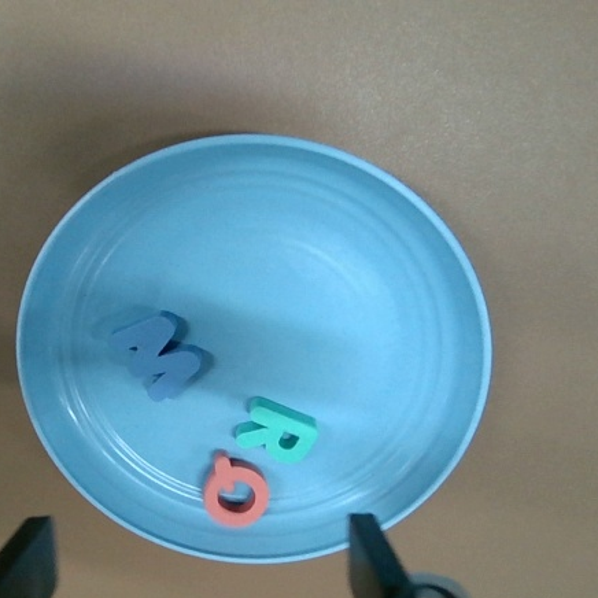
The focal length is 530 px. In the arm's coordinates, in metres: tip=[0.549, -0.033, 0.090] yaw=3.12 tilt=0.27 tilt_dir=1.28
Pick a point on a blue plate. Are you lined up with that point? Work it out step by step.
Blue plate: at (372, 262)
Spot straight below the gripper: (225, 390)
Offset right in the image ~ 0.062 m
Offset up in the image ~ 0.061 m
Image right, in the arm's axes = (cos(yaw), sin(yaw)) = (cos(3.12), sin(3.12)) = (-1.000, 0.022)
Image up, in the arm's axes = (-sin(yaw), cos(yaw)) = (-0.022, -1.000)
Move = offset right * image right + offset up * image up = 0.062 * (-1.000, 0.022) + 0.061 * (-0.022, -1.000) = (-0.063, -0.060) m
Goal = tip + move = (0.549, -0.033) + (-0.063, -0.060) = (0.486, -0.093) m
Length of the move = sqrt((-0.063)**2 + (-0.060)**2) = 0.087 m
Lined up (within 0.02 m)? 0.087 >= 0.02, so no
